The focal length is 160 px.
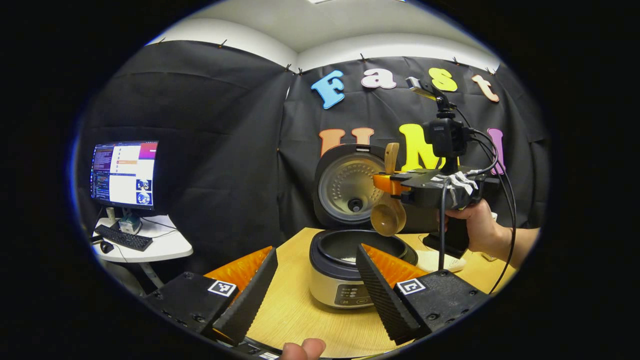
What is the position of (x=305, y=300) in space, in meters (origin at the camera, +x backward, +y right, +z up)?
(-0.269, -0.032, -0.311)

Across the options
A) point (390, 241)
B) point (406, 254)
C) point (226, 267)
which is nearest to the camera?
point (226, 267)

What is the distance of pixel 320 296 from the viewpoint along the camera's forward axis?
23.1 cm

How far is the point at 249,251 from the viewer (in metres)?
0.854

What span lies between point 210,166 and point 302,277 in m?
0.763

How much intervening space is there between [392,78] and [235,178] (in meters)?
1.171

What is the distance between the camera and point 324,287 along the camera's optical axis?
221mm

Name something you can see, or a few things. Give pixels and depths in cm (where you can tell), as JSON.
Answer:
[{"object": "dark inner pot", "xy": [350, 245], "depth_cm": 39.8}, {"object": "rice cooker", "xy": [345, 280], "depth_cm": 19.9}, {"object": "small white side table", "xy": [165, 245]}, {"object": "monitor", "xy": [124, 173]}, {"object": "wooden spoon", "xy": [388, 216]}]

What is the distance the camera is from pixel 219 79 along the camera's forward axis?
58.8 cm

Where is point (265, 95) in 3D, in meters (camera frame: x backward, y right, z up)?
(-0.882, -0.366, 0.668)

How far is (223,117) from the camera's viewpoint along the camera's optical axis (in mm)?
710

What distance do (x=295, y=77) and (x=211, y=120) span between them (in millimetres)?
798

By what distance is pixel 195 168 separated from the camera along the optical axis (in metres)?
0.655

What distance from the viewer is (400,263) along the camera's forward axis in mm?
96

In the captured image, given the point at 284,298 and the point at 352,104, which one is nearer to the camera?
the point at 284,298

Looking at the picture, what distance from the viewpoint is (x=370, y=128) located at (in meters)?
0.798

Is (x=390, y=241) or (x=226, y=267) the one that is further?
(x=390, y=241)

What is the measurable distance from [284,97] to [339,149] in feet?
3.144
